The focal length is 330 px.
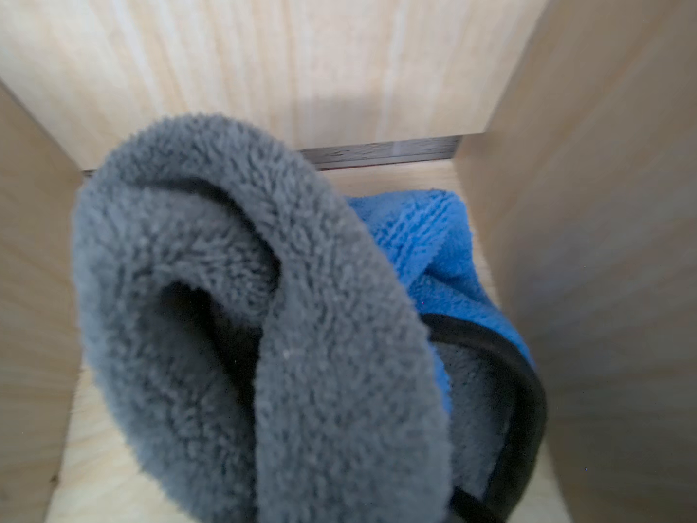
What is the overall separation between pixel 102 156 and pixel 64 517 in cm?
12.8

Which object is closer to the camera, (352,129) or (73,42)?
(73,42)

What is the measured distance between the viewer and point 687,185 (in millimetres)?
78

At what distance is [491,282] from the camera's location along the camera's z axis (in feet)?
0.48

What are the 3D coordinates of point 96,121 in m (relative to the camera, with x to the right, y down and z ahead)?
(-0.097, -0.050, 0.112)

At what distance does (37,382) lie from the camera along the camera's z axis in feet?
0.34

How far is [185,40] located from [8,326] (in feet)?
0.34

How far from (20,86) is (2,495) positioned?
0.12 metres

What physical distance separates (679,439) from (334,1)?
0.13m

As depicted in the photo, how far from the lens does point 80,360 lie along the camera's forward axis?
0.12m

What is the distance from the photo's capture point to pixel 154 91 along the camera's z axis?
106 mm

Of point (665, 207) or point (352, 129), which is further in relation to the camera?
point (352, 129)

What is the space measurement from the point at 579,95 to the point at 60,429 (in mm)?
201

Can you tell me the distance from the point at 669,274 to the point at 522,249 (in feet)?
0.15

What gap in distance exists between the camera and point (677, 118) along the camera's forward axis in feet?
0.26

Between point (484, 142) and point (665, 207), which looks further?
point (484, 142)

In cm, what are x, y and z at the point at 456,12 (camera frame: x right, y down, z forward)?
(3.2, -7.0, 10.3)

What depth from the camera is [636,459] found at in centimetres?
9.6

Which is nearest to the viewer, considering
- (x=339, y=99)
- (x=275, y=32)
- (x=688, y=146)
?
(x=688, y=146)

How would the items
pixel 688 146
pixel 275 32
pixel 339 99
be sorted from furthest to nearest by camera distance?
pixel 339 99, pixel 275 32, pixel 688 146

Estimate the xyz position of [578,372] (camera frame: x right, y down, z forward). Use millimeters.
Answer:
(68, 31, 110)

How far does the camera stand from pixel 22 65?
0.294 feet

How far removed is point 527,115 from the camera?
0.12m
